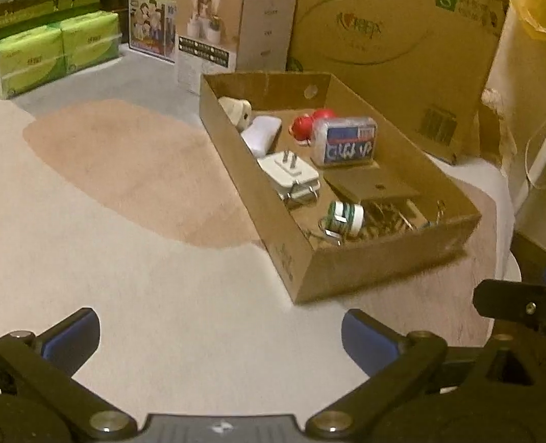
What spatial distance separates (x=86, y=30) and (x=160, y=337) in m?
0.58

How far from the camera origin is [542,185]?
83.4 centimetres

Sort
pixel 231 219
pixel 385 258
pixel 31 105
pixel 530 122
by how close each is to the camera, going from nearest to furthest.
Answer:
pixel 385 258, pixel 231 219, pixel 31 105, pixel 530 122

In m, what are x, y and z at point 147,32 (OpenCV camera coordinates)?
(-0.237, -0.375, 0.654)

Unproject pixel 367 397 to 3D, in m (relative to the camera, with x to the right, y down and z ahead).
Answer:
(0.020, 0.035, 0.069)

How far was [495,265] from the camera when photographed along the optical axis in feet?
1.28

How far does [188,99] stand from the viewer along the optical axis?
552 millimetres

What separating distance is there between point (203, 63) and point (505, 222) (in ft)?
1.66

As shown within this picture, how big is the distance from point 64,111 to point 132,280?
337 mm

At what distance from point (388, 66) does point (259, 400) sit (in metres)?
0.47

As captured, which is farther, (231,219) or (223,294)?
(231,219)

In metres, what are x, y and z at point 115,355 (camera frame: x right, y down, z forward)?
(-0.113, 0.099, 0.248)

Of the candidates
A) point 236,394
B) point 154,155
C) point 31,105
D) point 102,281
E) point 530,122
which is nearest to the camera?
point 236,394

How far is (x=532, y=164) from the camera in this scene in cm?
84.2

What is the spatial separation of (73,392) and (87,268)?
10.42 inches

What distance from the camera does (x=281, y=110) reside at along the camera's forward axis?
0.56 meters

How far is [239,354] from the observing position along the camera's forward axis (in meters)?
0.27

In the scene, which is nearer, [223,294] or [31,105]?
[223,294]

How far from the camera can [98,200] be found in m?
0.36

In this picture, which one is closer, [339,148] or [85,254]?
[85,254]

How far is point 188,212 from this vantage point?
37.3cm

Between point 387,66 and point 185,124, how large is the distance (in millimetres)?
306

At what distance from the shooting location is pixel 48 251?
11.90 inches
